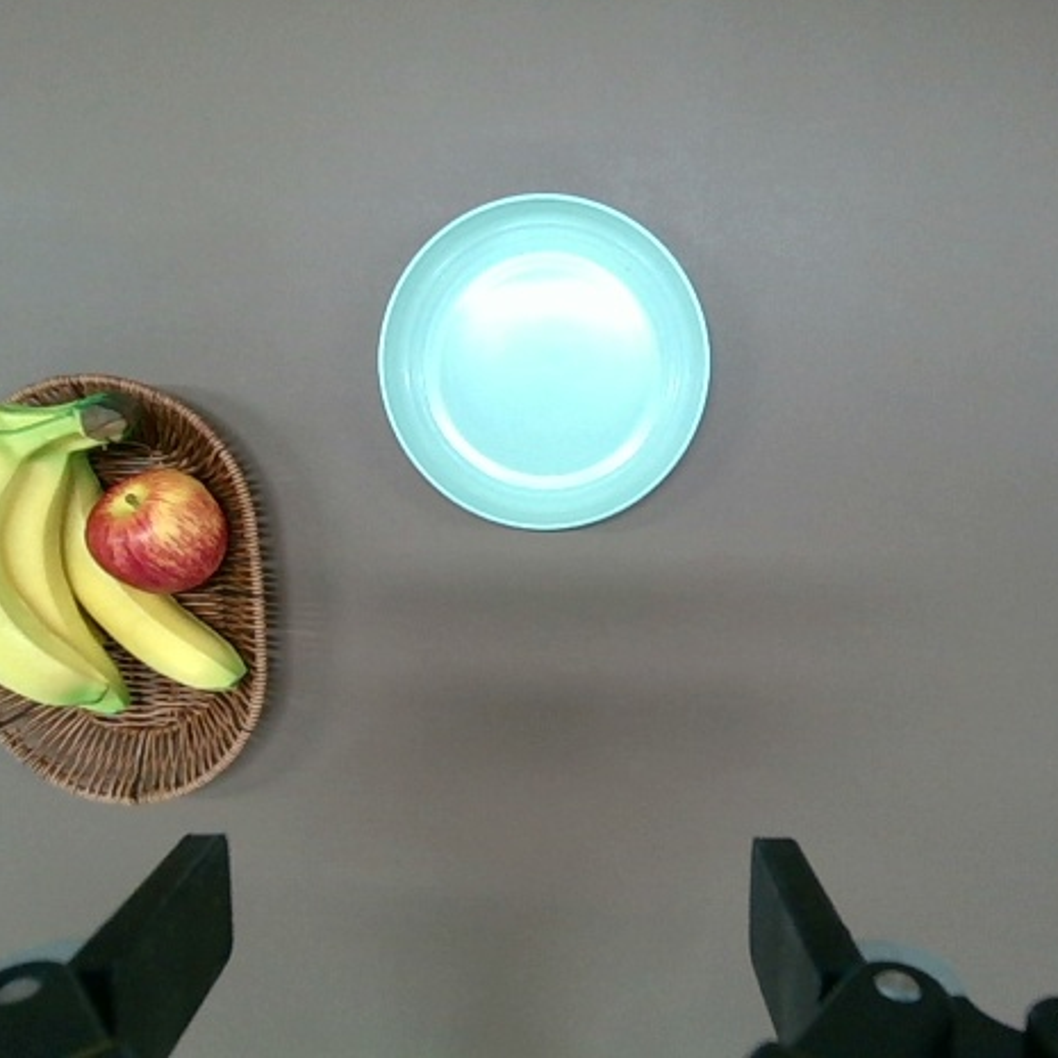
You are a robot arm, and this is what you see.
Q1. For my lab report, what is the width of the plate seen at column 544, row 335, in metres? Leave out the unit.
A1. 0.198

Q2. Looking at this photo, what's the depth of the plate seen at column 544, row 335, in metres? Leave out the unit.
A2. 0.540

